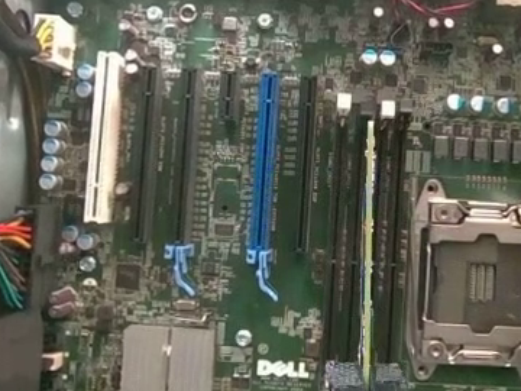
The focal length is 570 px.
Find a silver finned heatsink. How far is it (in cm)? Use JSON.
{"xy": [170, 368], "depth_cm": 28.5}
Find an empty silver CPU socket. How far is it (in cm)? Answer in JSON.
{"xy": [481, 277], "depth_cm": 29.6}
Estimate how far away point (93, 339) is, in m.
0.29
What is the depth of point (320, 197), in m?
0.30
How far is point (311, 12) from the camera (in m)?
0.30
